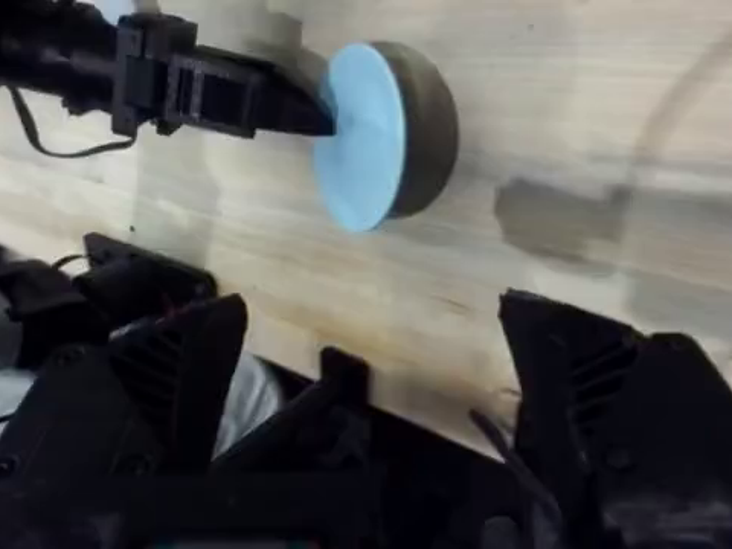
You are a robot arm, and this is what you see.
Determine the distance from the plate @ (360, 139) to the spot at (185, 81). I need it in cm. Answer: 10.8 centimeters.
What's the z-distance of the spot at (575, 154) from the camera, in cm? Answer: 30.1 centimeters.
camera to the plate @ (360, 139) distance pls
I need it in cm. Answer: 34.8 centimeters.
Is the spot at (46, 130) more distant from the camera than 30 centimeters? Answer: Yes.
